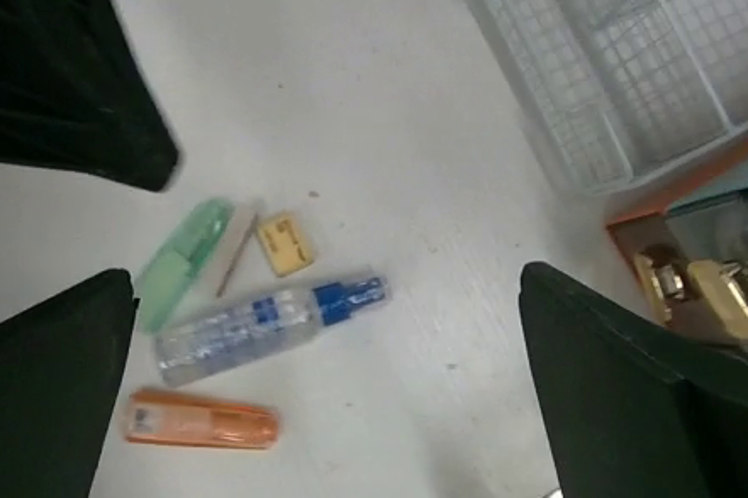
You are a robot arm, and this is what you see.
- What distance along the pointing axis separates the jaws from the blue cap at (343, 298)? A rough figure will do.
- Estimated 0.11 meters.
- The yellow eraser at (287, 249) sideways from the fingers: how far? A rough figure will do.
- Estimate: 0.03 meters to the left.
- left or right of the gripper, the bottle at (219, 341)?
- It's left for the bottle at (219, 341).
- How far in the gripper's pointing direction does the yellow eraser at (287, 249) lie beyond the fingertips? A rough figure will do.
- 0.14 meters ahead.
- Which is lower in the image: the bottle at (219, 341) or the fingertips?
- In the image, the bottle at (219, 341) appears lower than the fingertips.
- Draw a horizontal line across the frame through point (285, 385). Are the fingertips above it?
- Yes.
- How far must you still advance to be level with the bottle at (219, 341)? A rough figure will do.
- Roughly 0.09 meters.
